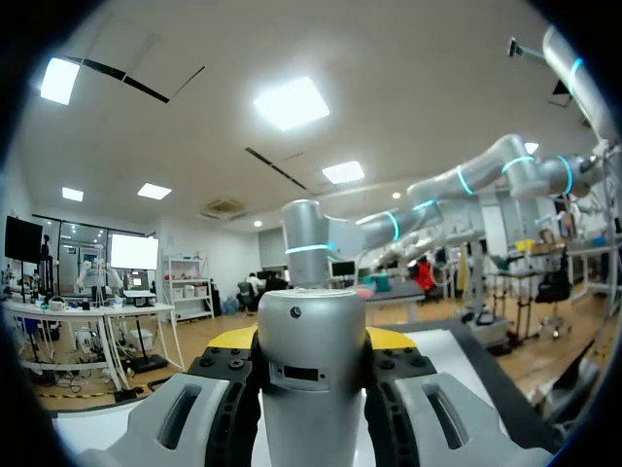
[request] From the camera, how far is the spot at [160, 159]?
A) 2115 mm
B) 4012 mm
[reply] A)
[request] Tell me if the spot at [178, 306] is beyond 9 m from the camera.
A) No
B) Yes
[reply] A)
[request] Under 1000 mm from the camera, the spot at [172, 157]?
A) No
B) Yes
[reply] A)
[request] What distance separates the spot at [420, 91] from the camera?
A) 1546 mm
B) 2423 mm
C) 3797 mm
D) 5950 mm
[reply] A)
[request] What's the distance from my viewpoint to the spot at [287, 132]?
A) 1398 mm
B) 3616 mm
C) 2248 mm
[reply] C)
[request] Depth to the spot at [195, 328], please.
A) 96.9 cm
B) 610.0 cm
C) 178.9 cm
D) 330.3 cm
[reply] D)
